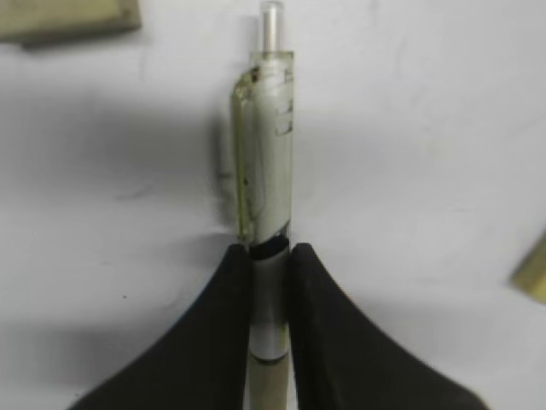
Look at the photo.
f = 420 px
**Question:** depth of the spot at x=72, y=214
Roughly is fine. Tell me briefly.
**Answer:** Somewhere near 12 centimeters.

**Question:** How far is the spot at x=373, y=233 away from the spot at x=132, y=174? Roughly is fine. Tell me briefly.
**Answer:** My estimate is 7 centimeters.

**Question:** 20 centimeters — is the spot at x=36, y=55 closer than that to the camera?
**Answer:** Yep

